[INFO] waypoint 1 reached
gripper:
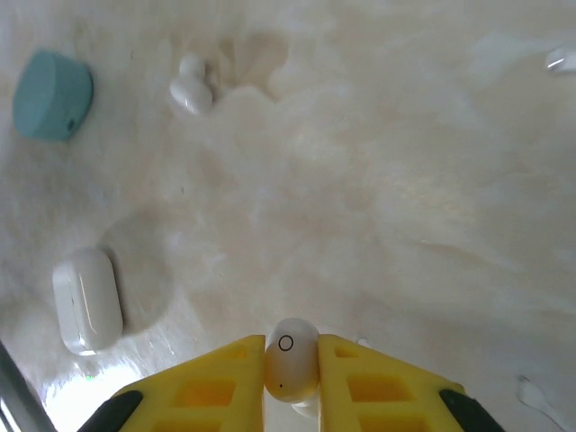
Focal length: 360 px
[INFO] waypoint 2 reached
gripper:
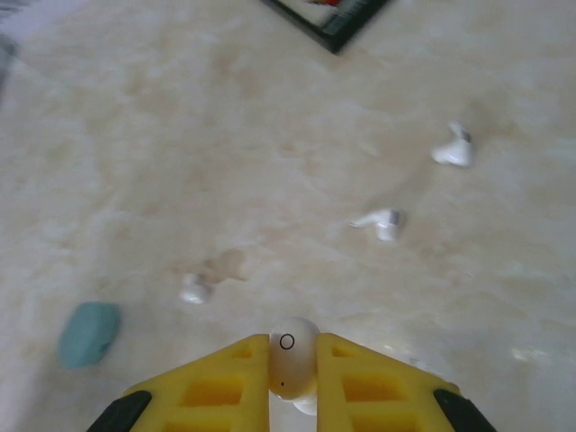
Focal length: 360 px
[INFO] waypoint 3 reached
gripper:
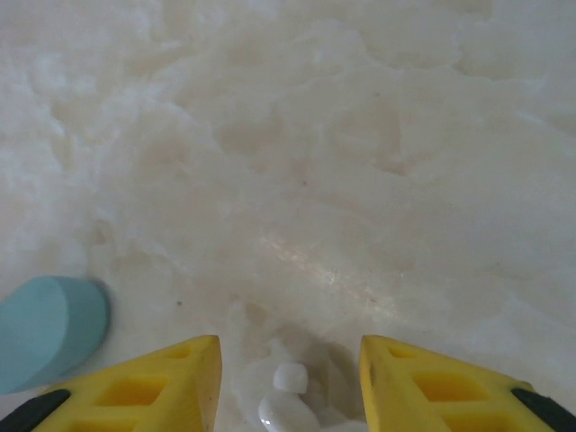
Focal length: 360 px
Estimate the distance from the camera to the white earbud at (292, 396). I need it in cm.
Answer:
~12.6 cm
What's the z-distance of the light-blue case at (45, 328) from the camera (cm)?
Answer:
~14.4 cm
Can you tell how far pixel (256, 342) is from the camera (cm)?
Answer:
~13.5 cm
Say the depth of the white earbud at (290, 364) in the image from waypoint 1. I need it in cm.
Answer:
~8.7 cm
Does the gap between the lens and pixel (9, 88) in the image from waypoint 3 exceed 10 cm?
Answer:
yes
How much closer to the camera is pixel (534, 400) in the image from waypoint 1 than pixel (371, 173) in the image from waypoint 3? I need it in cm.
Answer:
2.9 cm
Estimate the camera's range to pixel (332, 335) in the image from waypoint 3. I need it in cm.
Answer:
~12.5 cm
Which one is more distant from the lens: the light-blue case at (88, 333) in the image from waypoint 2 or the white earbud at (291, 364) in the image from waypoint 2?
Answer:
the light-blue case
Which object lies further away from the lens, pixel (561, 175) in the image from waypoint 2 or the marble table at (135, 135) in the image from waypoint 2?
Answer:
the marble table at (135, 135) in the image from waypoint 2
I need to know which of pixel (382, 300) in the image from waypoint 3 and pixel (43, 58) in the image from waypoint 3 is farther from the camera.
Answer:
pixel (43, 58) in the image from waypoint 3
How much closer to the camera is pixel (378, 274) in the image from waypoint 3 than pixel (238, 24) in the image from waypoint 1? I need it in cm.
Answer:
3.5 cm
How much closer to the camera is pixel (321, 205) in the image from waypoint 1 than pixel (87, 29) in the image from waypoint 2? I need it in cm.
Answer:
38.8 cm
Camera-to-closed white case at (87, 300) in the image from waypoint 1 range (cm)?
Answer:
~19.3 cm
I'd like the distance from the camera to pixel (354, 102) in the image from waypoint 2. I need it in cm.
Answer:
~27.6 cm
